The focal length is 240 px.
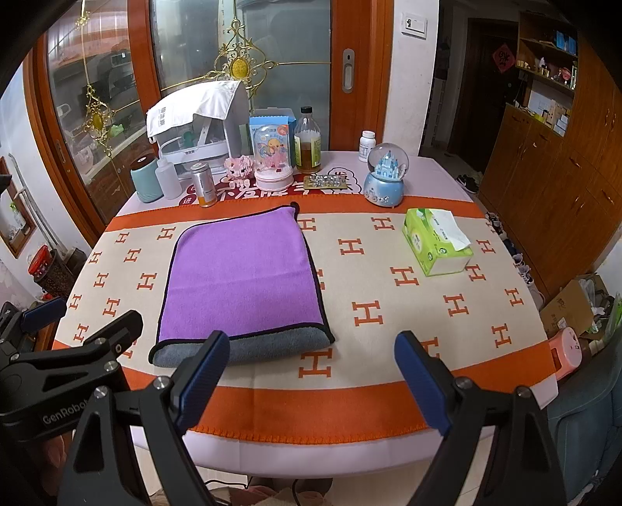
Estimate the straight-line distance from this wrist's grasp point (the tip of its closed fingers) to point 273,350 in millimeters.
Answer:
214

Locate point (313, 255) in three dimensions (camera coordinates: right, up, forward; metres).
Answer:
(0.002, 0.024, 0.461)

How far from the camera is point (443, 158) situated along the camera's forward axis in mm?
2581

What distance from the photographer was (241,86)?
55.4 cm

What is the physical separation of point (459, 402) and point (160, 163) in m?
0.766

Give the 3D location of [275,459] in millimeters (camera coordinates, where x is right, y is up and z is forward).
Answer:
(-48, -253, 236)

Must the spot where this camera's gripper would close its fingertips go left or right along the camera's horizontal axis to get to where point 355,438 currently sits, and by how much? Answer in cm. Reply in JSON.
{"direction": "right", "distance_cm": 5.7}

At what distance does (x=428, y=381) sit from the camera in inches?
3.28

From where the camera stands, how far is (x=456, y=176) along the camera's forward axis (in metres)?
2.239

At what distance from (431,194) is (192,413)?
2.361 feet

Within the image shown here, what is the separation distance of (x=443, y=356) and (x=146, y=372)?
49.1 cm

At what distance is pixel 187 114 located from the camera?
1.614ft

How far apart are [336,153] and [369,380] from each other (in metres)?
0.724

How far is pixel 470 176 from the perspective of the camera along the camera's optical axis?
2277 millimetres

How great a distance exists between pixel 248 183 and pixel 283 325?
0.441 m

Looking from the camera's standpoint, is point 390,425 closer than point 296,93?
Yes

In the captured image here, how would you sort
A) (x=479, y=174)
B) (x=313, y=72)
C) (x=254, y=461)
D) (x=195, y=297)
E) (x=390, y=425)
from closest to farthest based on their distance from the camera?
(x=254, y=461)
(x=390, y=425)
(x=195, y=297)
(x=313, y=72)
(x=479, y=174)

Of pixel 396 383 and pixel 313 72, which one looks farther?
pixel 313 72

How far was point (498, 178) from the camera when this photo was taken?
1.604 metres

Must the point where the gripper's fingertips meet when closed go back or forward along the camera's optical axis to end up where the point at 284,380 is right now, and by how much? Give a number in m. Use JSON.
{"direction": "forward", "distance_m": 0.181}

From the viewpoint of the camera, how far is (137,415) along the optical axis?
6.2 cm

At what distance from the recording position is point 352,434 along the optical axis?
0.257 m

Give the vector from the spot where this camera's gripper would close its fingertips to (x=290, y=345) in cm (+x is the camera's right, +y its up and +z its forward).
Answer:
(-3.1, -7.4, 19.6)

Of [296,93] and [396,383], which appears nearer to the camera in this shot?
[396,383]

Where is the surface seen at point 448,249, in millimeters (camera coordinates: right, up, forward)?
(250, 33, 384)

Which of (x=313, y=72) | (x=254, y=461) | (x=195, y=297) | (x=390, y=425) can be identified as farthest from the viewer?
(x=313, y=72)

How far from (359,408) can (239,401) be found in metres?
0.167
